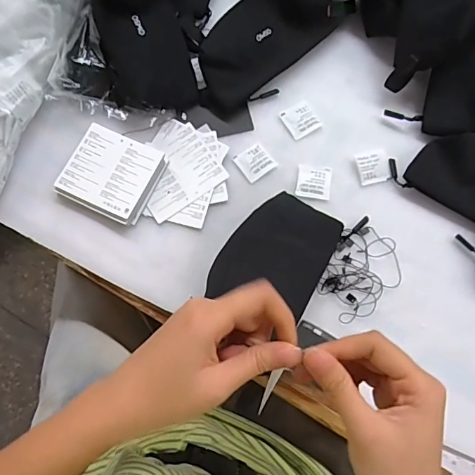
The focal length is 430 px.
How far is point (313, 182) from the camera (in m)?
0.50
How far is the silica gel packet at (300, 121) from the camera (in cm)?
52.1
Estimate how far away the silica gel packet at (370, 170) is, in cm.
50.1
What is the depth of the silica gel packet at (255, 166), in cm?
50.5
